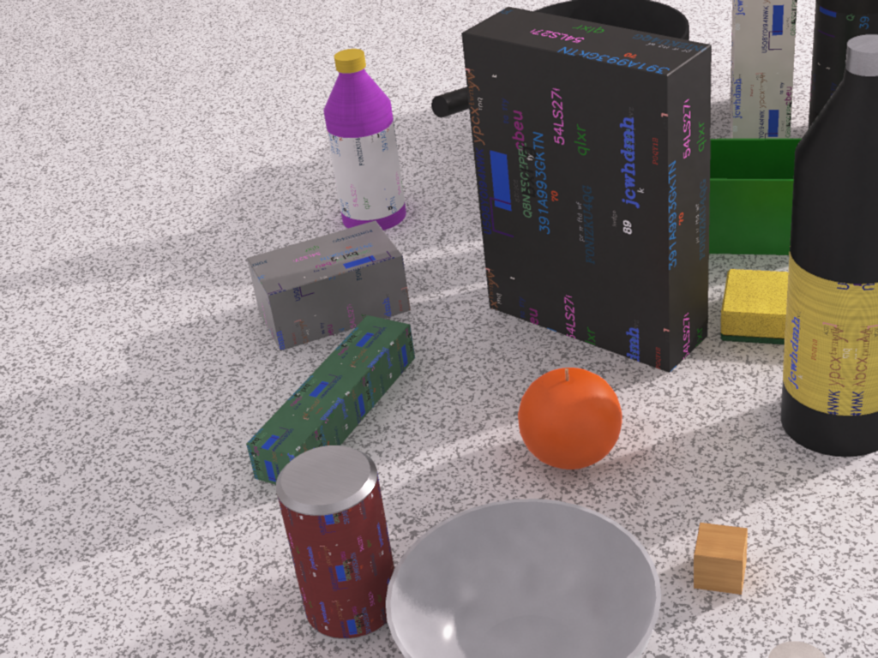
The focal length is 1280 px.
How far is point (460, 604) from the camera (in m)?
0.863
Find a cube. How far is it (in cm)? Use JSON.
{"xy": [720, 558], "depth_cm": 85.0}
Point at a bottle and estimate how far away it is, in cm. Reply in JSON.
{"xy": [363, 146], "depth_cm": 126.7}
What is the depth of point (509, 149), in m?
1.063
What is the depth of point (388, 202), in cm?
131.0
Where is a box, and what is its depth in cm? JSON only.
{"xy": [333, 396], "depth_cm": 103.4}
